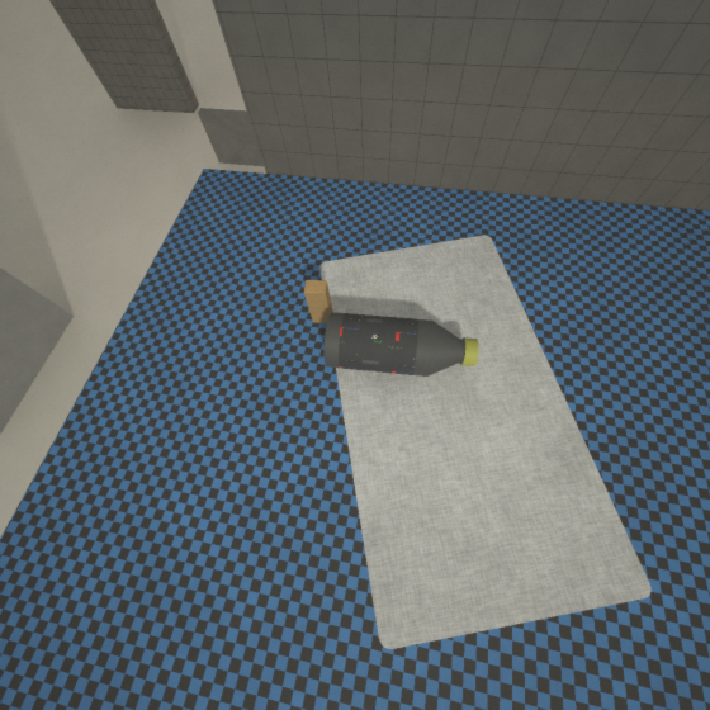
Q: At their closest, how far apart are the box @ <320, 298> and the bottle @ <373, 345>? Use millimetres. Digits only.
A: 10
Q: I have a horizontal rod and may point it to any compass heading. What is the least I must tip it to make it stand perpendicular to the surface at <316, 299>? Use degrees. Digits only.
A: 0
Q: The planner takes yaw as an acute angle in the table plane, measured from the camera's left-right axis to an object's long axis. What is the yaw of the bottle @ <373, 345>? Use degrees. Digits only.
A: 7
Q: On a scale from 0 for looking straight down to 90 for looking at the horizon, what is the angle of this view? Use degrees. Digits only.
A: 25
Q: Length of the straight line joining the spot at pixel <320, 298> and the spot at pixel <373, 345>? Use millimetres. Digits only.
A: 83
